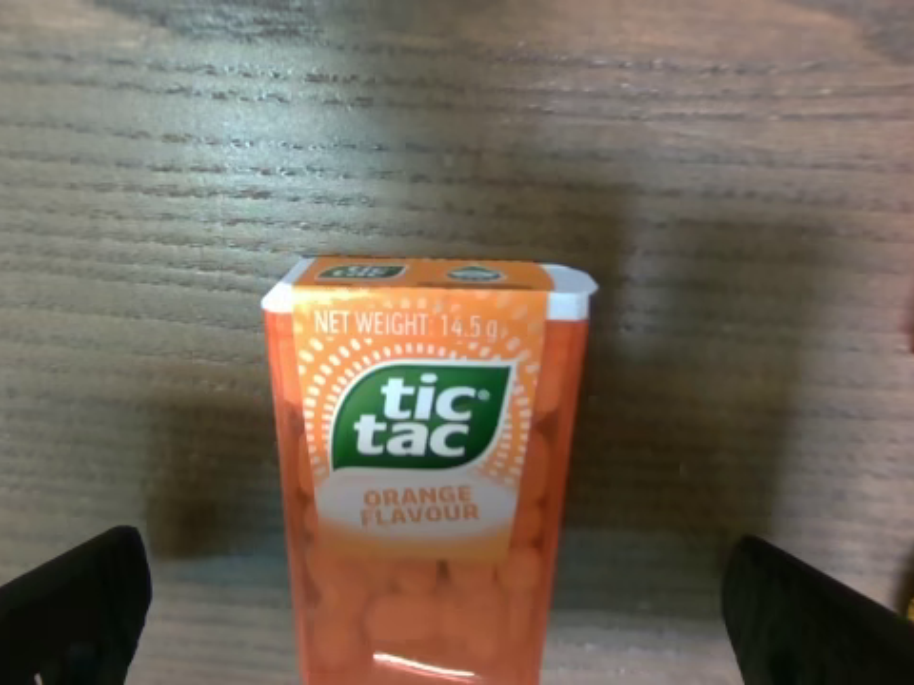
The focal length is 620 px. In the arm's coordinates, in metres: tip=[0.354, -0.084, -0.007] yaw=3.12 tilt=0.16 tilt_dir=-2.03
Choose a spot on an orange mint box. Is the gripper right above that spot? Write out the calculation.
Orange mint box: at (433, 467)
Going straight down, the gripper lands at: (424, 572)
Gap right in the image ≈ 0.001 m
Gap up in the image ≈ 0.026 m
Image right, in the arm's axes = (cos(yaw), sin(yaw)) = (cos(3.12), sin(3.12)) = (-1.000, 0.022)
Image up, in the arm's axes = (-sin(yaw), cos(yaw)) = (-0.022, -1.000)
Move = gap right * image right + gap up * image up = 0.001 * (-1.000, 0.022) + 0.026 * (-0.022, -1.000) = (-0.002, -0.026) m
Target = tip + move = (0.354, -0.084) + (-0.002, -0.026) = (0.352, -0.110) m
Distance to move = sqrt((-0.002)^2 + (-0.026)^2) = 0.026 m
Lined up (within 0.02 m)? 0.026 >= 0.02, so no
